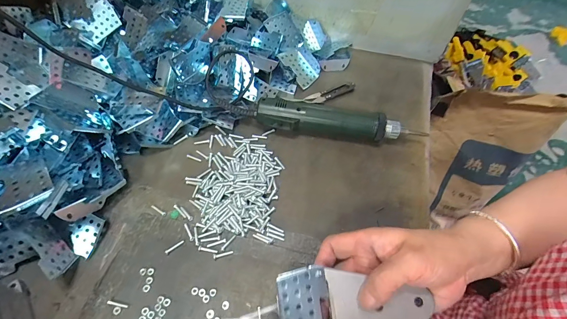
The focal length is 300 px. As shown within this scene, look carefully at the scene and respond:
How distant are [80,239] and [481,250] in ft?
1.377

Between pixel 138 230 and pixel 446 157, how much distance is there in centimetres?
76.5

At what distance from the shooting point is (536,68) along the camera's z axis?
6.026 ft

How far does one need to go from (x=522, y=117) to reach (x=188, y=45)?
71.7 centimetres

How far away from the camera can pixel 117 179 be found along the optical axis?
363mm

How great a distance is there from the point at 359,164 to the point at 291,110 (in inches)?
4.89

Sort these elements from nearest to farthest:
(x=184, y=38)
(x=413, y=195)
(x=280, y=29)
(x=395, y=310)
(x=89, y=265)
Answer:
(x=395, y=310) < (x=89, y=265) < (x=413, y=195) < (x=184, y=38) < (x=280, y=29)

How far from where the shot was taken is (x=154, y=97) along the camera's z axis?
38.7 cm

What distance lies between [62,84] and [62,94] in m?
0.012

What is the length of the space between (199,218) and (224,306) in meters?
0.105

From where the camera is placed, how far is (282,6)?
1.796 feet

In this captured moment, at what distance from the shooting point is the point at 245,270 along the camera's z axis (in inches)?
12.95

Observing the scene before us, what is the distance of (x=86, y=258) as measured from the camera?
33.3 cm

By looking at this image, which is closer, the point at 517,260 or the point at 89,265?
the point at 517,260

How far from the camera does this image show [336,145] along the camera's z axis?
440 mm

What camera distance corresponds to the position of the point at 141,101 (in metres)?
0.388

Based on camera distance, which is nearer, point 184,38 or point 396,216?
point 396,216

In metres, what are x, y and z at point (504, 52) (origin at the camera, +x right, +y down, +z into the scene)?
(1.369, -0.666, 1.831)

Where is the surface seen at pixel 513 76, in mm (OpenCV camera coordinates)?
(1357, -491, 1740)

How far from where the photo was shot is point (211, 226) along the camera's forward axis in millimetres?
352

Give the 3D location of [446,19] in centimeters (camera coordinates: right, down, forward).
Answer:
(27.7, -23.7, 50.1)

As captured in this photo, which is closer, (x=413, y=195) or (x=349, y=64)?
(x=413, y=195)

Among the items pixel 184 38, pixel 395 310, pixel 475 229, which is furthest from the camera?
pixel 184 38
